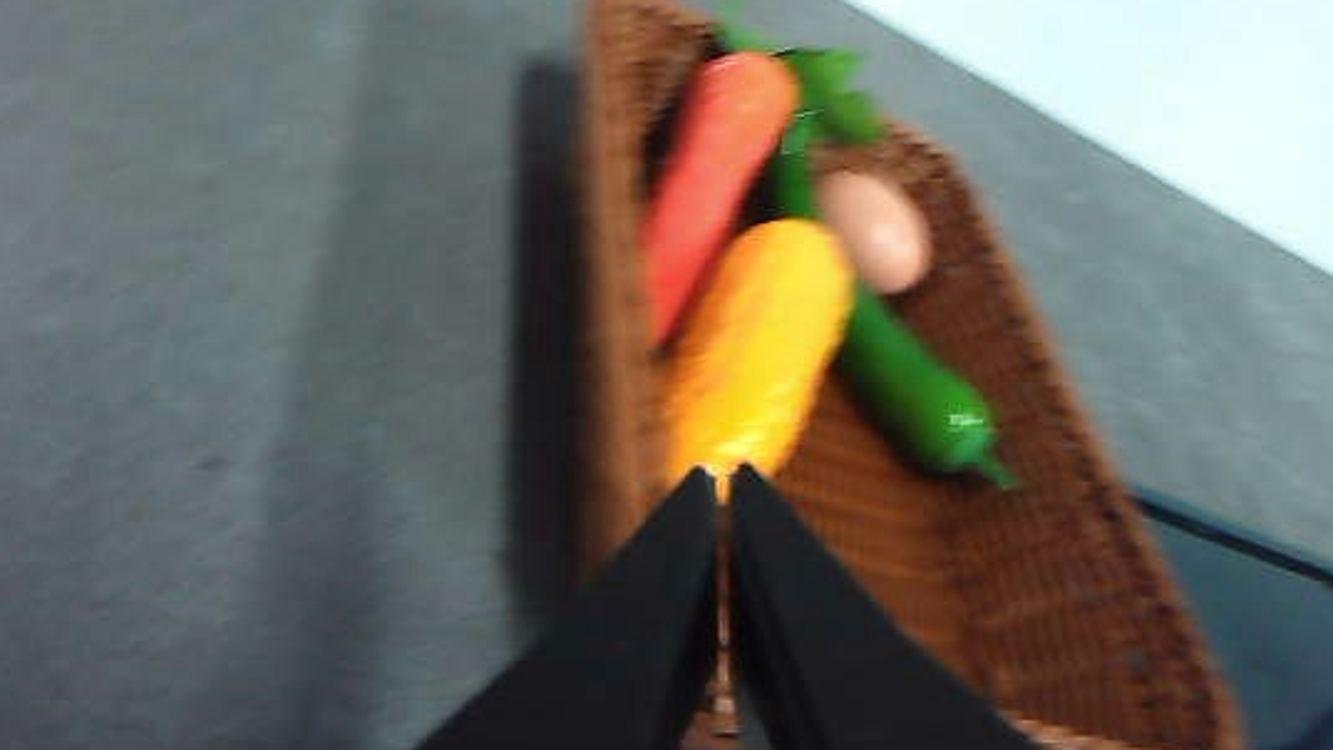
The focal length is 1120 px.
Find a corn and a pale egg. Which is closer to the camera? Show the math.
Corn: at (760, 348), depth ≈ 32.4 cm
Pale egg: at (877, 232), depth ≈ 45.5 cm
Compare the depths: 32.4 < 45.5
Answer: corn
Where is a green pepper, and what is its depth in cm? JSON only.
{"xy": [909, 381], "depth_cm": 39.6}
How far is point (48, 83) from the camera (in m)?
0.32
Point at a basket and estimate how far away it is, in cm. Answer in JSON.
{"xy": [1041, 599], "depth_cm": 36.0}
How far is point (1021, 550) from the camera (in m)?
0.37
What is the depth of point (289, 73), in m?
0.39
